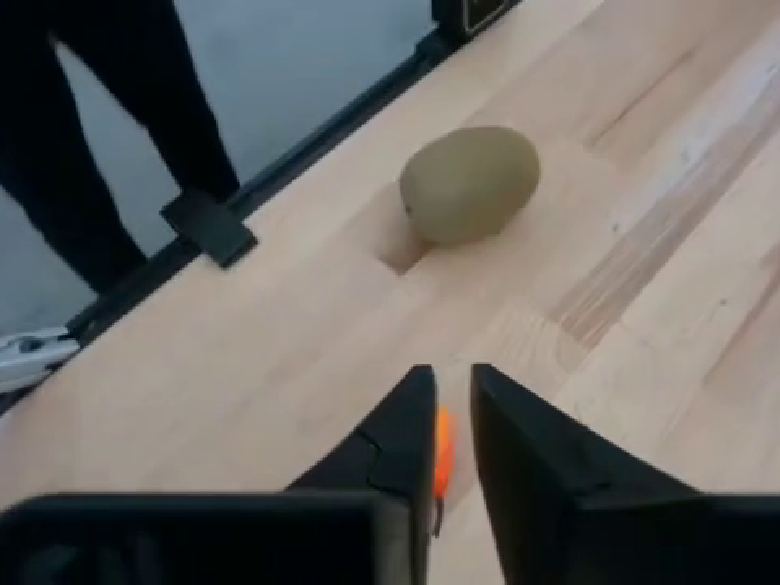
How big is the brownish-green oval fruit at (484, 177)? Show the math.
Physical size ~ 7.1 cm
Endpoints: (404, 205), (538, 160)
Size in pixels = sqrt((538 - 404)**2 + (205 - 160)**2) = 141 px
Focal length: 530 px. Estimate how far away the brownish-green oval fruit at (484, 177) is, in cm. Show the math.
Distance from the camera = focal length * physical size / size in pixels = 530 * 7.1 / 141 = 26.7 cm
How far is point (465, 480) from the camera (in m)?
0.228
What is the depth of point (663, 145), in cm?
29.8
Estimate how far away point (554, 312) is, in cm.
25.9
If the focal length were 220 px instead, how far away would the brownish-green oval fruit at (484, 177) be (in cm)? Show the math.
Distance from the camera = focal length * physical size / size in pixels = 220 * 7.1 / 141 = 11.1 cm
